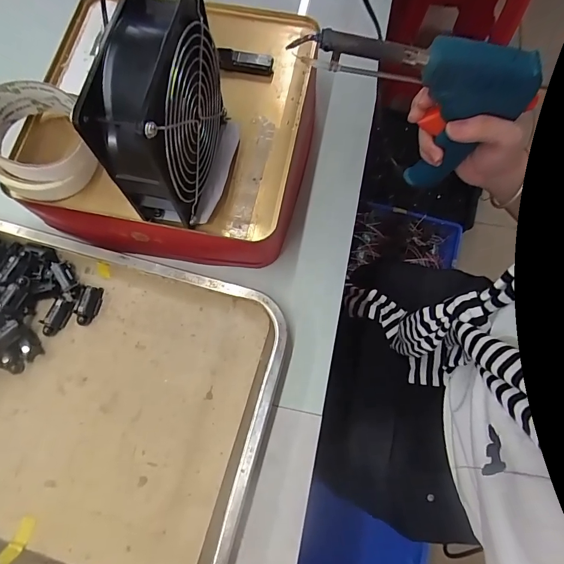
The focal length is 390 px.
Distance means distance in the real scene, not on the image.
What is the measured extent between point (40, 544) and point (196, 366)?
0.577ft

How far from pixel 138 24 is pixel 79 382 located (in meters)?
0.278

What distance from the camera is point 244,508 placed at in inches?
11.76

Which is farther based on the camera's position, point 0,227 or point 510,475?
point 0,227

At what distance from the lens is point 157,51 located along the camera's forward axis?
0.740 feet

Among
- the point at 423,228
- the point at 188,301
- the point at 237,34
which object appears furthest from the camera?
the point at 423,228

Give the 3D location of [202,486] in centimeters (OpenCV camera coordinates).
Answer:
(-6.4, 16.5, 31.5)

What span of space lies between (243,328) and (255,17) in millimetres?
299

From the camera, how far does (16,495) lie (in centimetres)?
31.4

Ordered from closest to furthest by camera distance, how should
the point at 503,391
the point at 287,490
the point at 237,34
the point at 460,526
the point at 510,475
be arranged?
the point at 510,475 < the point at 503,391 < the point at 287,490 < the point at 237,34 < the point at 460,526

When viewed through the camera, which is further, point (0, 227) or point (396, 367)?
point (396, 367)

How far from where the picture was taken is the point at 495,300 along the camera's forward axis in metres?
0.319

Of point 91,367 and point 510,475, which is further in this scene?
point 91,367

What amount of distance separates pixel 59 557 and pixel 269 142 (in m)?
0.371

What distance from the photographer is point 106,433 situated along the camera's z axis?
0.326 meters

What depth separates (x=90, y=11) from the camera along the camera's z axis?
36.8 cm

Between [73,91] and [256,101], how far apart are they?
16.8 cm

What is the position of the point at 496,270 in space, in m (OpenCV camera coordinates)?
(0.704, -0.037, 1.278)

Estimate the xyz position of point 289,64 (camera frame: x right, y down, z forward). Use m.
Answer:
(0.007, -0.203, 0.364)

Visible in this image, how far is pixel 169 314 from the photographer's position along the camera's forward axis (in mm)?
354

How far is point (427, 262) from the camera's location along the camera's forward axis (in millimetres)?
1060

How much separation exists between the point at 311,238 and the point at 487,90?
0.188 meters

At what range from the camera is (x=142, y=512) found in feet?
1.016
